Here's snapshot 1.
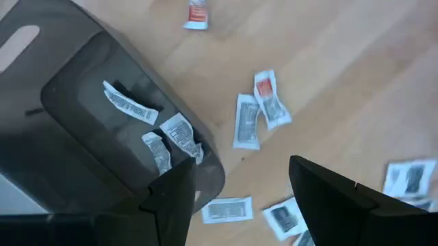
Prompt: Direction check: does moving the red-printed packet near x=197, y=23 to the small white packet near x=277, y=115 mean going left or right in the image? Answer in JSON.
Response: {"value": "right"}

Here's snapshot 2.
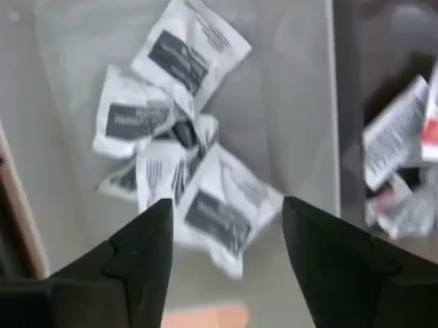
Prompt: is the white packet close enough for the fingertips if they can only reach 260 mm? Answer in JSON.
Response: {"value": true}

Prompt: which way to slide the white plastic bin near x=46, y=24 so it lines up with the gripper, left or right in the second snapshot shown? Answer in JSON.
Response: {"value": "right"}

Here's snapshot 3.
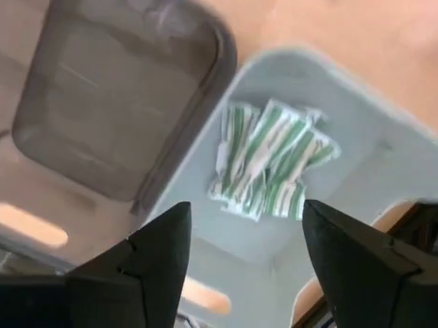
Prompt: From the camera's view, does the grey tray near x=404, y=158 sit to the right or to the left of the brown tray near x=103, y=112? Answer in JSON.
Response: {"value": "right"}

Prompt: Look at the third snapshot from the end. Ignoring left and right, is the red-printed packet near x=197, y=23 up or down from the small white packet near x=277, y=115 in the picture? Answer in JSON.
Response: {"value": "up"}

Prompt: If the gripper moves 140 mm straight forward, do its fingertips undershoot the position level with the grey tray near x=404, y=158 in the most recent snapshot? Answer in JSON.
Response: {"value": false}

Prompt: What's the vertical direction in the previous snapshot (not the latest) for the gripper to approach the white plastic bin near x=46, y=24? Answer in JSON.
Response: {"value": "up"}

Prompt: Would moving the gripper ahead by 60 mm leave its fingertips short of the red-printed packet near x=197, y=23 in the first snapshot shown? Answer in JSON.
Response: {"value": true}

